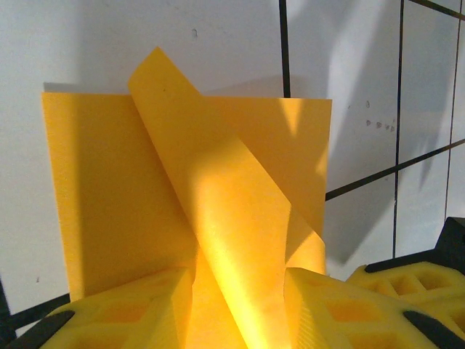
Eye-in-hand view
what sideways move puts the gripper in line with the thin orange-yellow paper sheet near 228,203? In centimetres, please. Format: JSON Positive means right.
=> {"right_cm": -0.2}
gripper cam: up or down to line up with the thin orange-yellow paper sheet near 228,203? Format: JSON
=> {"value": "up"}
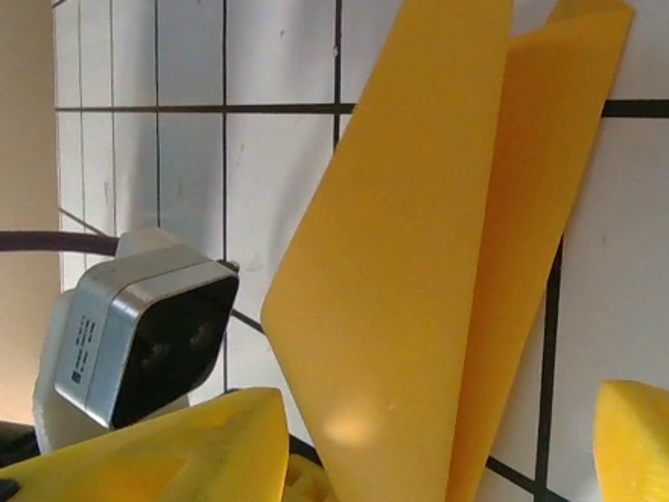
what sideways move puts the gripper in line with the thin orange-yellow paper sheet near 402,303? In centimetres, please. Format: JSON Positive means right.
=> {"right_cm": -0.7}
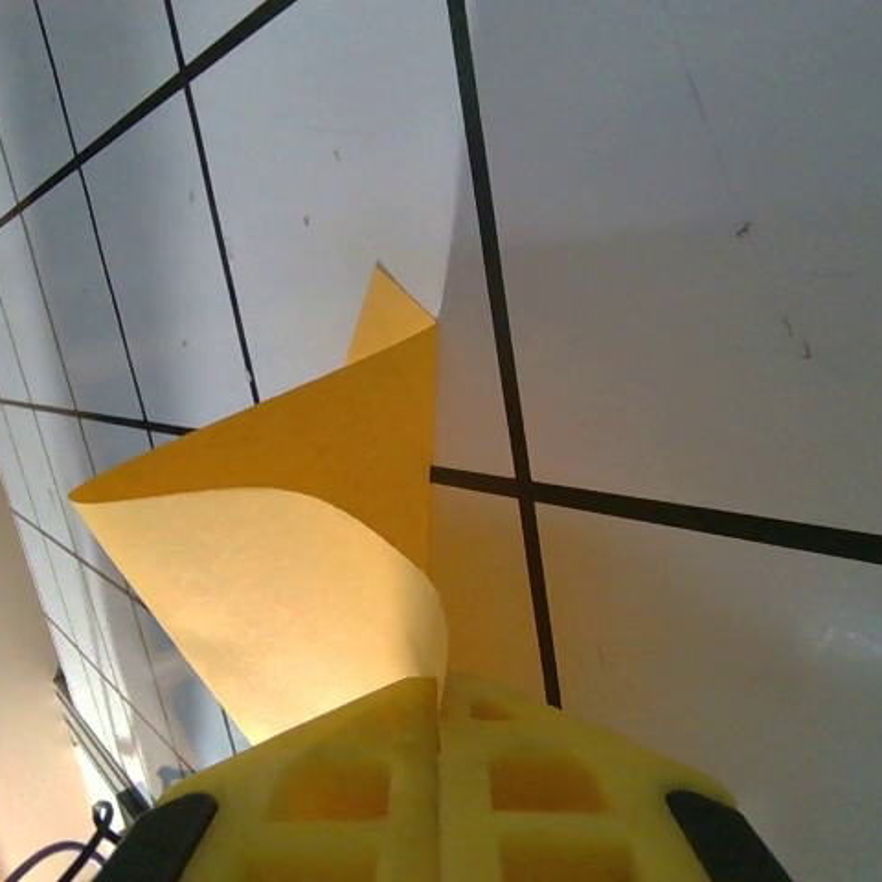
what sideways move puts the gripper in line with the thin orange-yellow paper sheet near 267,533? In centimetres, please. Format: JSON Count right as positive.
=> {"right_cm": -3.0}
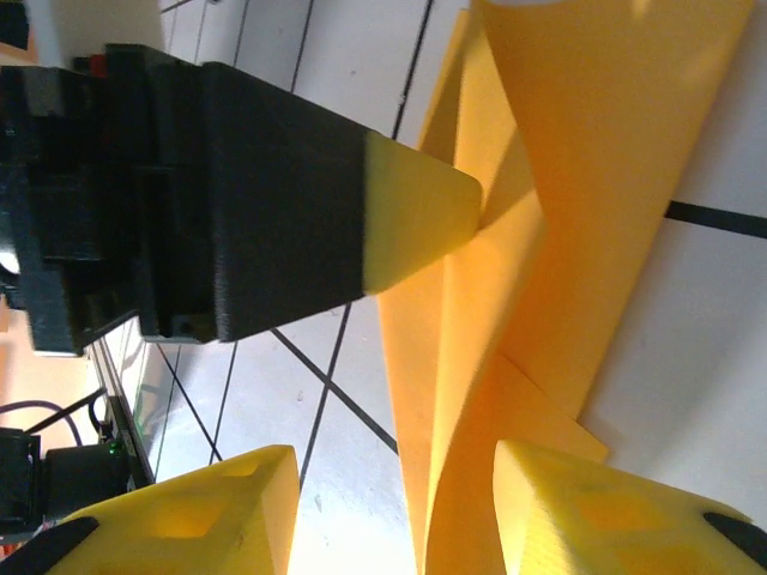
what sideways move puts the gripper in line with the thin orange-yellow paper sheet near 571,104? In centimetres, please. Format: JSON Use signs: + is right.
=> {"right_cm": 4.8}
